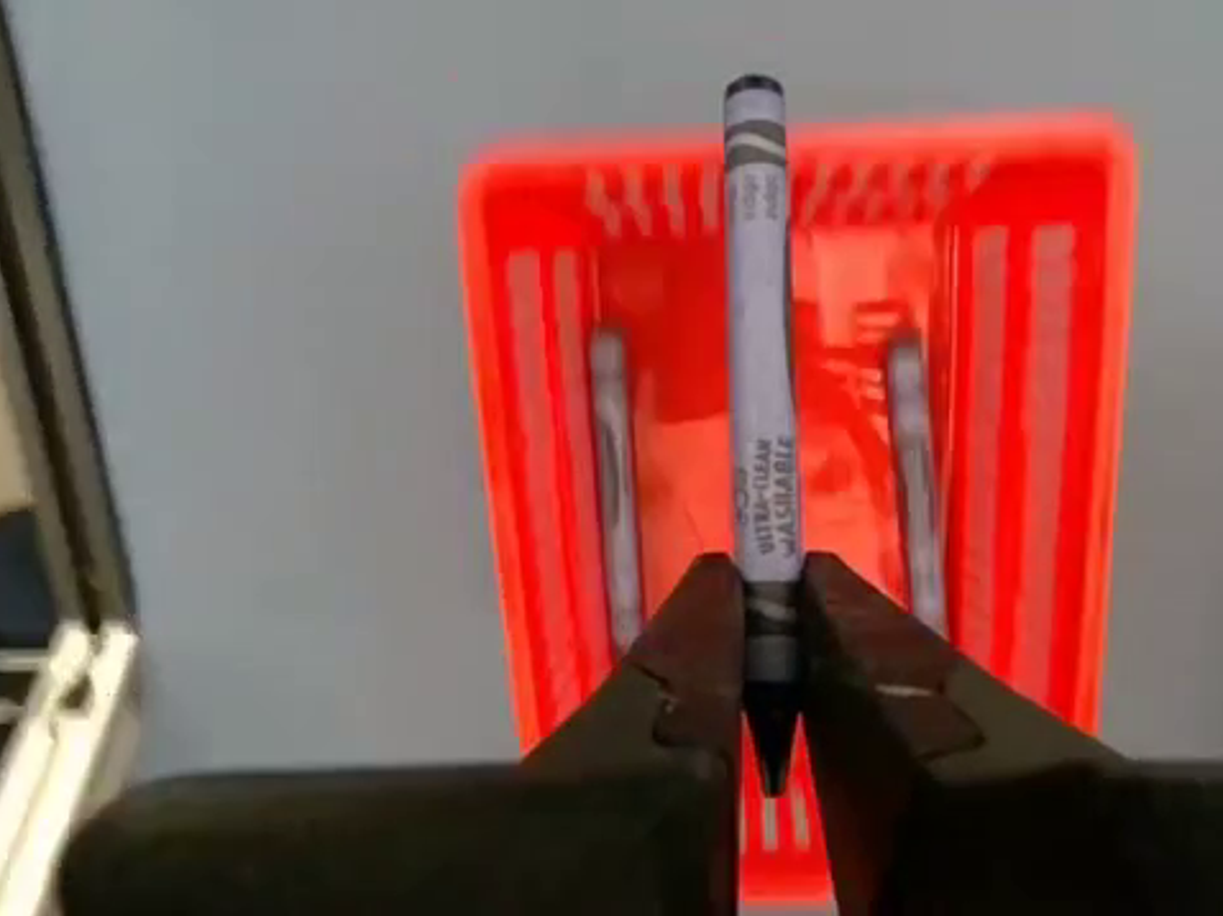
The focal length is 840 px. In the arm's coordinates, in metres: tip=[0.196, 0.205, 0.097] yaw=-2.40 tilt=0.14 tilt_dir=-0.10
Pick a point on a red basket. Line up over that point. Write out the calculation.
Red basket: pixel (963, 221)
Going straight down, the gripper lands at: (785, 436)
Offset right in the picture ≈ 0.038 m
Offset up in the picture ≈ 0.051 m
Picture right, in the arm's axes = (cos(yaw), sin(yaw)) = (cos(-2.40), sin(-2.40)) = (-0.737, -0.675)
Picture up, in the arm's axes = (-sin(yaw), cos(yaw)) = (0.675, -0.737)
Move = offset right · picture right + offset up · picture up = 0.038 · (-0.737, -0.675) + 0.051 · (0.675, -0.737) = (0.006, -0.063) m
Goal = tip + move = (0.196, 0.205) + (0.006, -0.063) = (0.202, 0.142) m
Distance to move = √(0.006² + (-0.063)²) = 0.063 m
Lined up to begin with (within 0.02 m)? 0.063 ≥ 0.02, so no
